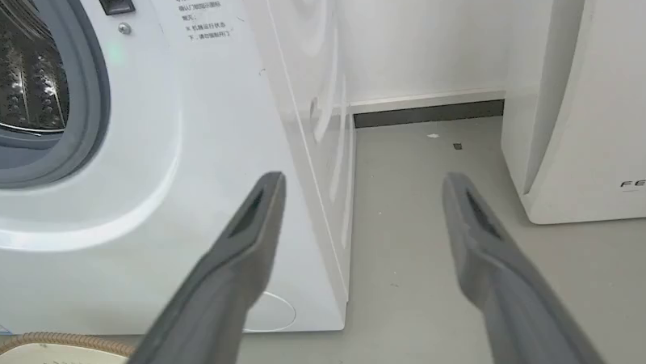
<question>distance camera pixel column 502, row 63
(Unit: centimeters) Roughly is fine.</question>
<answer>It's about 79 centimeters away.</answer>
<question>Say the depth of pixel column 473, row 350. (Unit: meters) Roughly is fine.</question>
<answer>Roughly 0.52 meters from the viewpoint.</answer>
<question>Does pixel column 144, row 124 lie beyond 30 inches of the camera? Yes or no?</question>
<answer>No</answer>
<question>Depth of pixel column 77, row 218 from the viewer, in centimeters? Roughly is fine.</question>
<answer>About 46 centimeters.</answer>
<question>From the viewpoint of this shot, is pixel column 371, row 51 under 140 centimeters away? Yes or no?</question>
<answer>Yes</answer>
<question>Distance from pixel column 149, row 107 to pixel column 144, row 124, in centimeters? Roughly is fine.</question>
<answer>approx 2 centimeters</answer>
